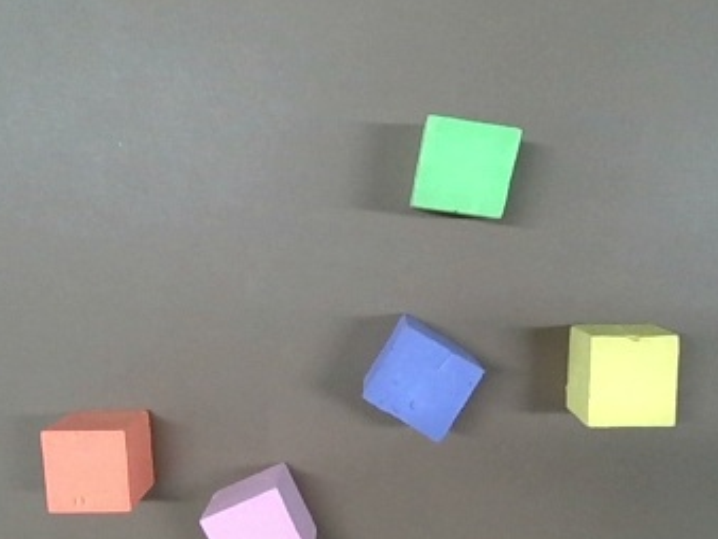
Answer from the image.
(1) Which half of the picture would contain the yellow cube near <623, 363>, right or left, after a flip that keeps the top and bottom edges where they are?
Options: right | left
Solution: left
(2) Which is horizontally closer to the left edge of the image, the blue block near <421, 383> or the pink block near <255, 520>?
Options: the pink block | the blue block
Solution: the pink block
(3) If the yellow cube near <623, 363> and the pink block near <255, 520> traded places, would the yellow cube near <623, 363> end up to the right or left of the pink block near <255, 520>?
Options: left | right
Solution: left
